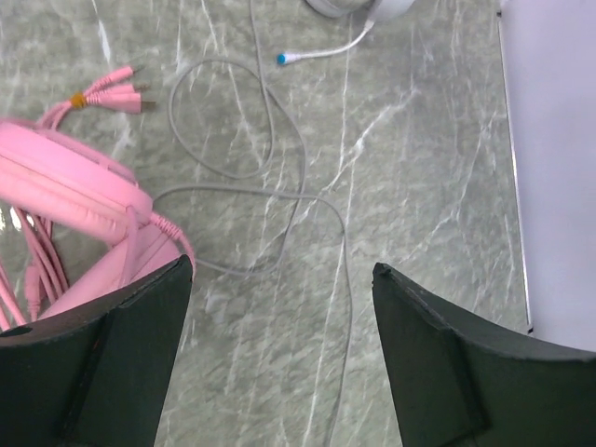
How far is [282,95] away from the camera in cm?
39.0

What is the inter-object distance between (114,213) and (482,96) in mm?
611

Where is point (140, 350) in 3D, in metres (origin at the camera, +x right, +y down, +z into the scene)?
(-0.044, 0.035, 0.101)

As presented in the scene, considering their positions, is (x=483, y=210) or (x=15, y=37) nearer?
(x=15, y=37)

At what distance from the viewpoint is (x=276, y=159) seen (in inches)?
15.11

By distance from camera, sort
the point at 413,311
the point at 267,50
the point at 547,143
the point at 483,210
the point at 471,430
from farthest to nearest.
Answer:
the point at 547,143
the point at 483,210
the point at 267,50
the point at 413,311
the point at 471,430

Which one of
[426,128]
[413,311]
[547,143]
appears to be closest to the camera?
[413,311]

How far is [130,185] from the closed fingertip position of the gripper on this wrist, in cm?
12.3

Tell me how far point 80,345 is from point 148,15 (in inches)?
13.10

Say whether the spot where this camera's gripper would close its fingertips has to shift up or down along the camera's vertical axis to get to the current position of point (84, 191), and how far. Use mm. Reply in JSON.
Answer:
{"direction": "up", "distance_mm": 36}

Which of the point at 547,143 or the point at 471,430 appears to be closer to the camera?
the point at 471,430

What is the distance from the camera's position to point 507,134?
2.121 feet

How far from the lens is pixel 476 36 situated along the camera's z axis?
0.600m

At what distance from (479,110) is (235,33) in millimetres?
433

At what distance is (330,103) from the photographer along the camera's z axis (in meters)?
0.425

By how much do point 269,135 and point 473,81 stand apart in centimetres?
40.7

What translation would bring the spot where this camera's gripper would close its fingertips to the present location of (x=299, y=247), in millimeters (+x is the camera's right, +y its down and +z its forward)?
(9, 5, 248)

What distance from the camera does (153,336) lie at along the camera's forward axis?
0.110 m

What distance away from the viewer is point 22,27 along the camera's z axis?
0.882ft

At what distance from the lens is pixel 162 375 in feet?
0.386

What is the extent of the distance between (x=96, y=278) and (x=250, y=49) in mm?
277

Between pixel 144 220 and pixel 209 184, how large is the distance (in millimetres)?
116

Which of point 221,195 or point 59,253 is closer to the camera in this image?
point 59,253

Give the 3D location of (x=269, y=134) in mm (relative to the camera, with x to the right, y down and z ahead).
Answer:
(-28, -95, 380)

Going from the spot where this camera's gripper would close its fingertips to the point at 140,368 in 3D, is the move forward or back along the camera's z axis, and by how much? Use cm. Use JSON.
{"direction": "back", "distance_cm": 4.8}

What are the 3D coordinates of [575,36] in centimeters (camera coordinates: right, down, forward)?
(47.1, -31.9, 60.9)

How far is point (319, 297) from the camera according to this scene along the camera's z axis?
41.0cm
